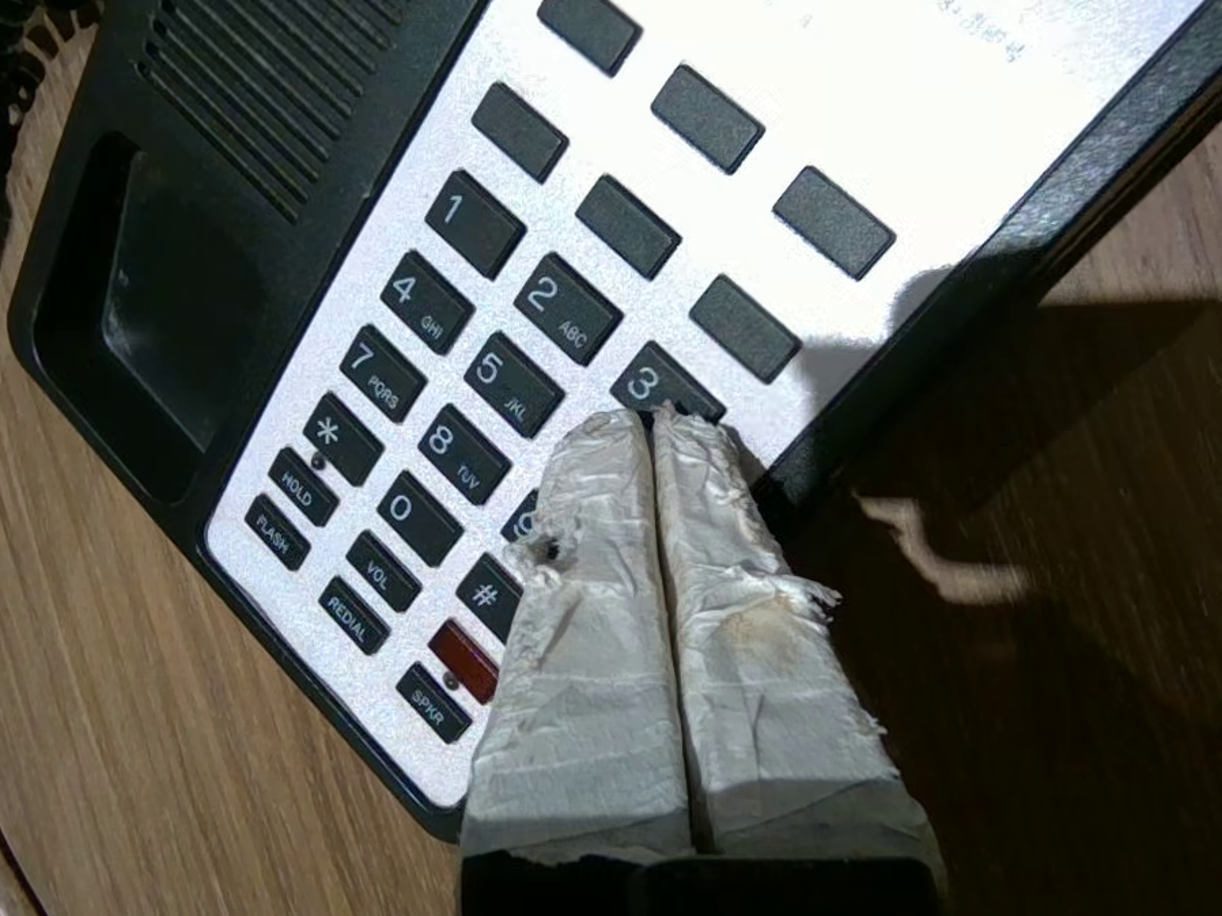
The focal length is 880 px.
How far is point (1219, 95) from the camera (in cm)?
9.1
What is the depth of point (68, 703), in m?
0.237
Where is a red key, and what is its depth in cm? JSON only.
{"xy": [461, 654], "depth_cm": 14.6}
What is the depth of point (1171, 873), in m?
0.143
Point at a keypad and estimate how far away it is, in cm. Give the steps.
Pixel: (570, 310)
Opposite edges: (530, 276), (603, 342)
Span in pixels = √((603 − 530)² + (342 − 276)²) = 98 px
Physical span ≈ 1.4 cm
Depth = focal length × physical span / span in pixels = 880 × 1.4 / 98 = 12.6 cm
